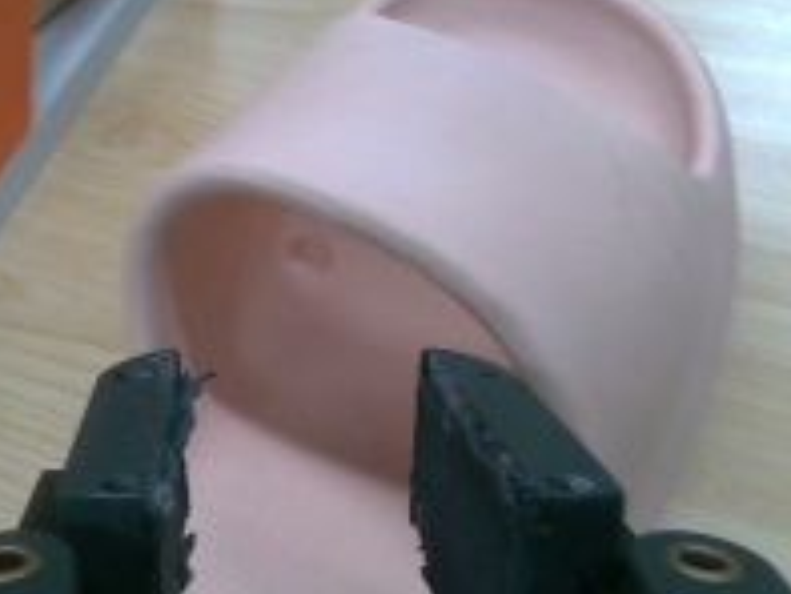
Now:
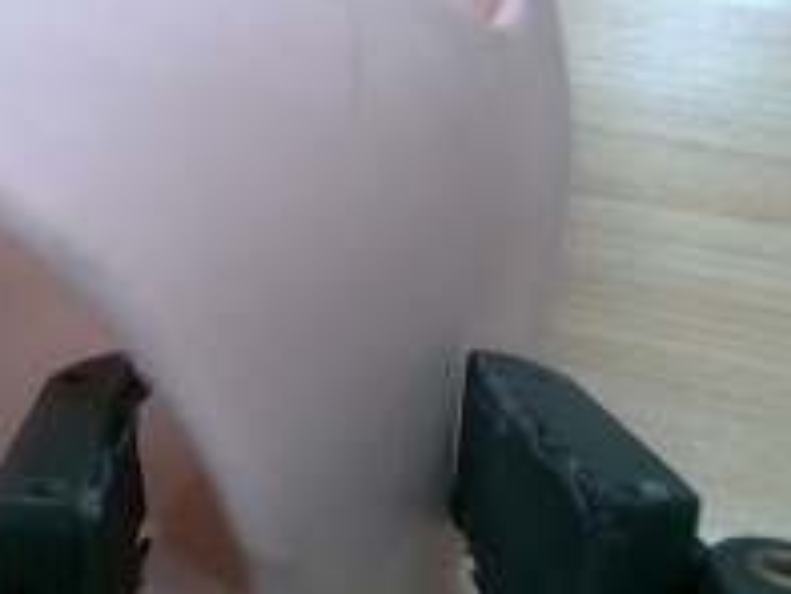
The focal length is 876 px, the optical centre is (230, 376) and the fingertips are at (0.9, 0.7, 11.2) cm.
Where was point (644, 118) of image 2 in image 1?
[788, 242]
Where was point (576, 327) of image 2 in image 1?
[728, 394]
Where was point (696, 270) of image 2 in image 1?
out of view
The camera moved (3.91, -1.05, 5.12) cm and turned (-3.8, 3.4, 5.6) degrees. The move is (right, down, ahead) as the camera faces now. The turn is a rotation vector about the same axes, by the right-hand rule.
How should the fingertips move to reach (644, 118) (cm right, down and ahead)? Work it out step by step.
In image 1: (788, 242)
Lens distortion: small
Corrected for the turn = (788, 242) rotated by (3.8, -3.4, -5.6) degrees = (707, 137)
Disparity in x = 707 − 644 = 63 px
Pixels from centre = 707 − 230 = 477 px
Depth = (focal length × move right − pixels from centre × move ahead) ÷ disparity = (876 × 3.91 − 477 × 5.12) ÷ 63 = (3425.16 − 2442.24) ÷ 63 = 982.92 ÷ 63 = 15.6 cm
Right of the camera = (x − centre x) × depth ÷ focal length = (644 − 230) × 15.6 ÷ 876 = 7.4 cm
Down from the camera = (y − centre y) × depth ÷ focal length = (118 − 376) × 15.6 ÷ 876 = -4.6 cm
From the fingertips = (right, down, depth) − fingertips = (7.4, -4.6, 15.6) − (0.9, 0.7, 11.2) = (6.5, -5.3, 4.4) cm
Would the fingertips close on that exact spot? no
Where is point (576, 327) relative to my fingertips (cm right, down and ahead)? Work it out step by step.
In image 1: (728, 394)
Lens distortion: small
Corrected for the turn = (728, 394) rotated by (3.8, -3.4, -5.6) degrees = (659, 291)
Disparity in x = 659 − 576 = 83 px
Pixels from centre = 659 − 230 = 429 px
Depth = (focal length × move right − pixels from centre × move ahead) ÷ disparity = (876 × 3.91 − 429 × 5.12) ÷ 83 = (3425.16 − 2196.48) ÷ 83 = 1228.68 ÷ 83 = 14.8 cm
Right of the camera = (x − centre x) × depth ÷ focal length = (576 − 230) × 14.8 ÷ 876 = 5.8 cm
Down from the camera = (y − centre y) × depth ÷ focal length = (327 − 376) × 14.8 ÷ 876 = -0.8 cm
From the fingertips = (right, down, depth) − fingertips = (5.8, -0.8, 14.8) − (0.9, 0.7, 11.2) = (4.9, -1.5, 3.6) cm
Would the fingertips close on that exact spot? no
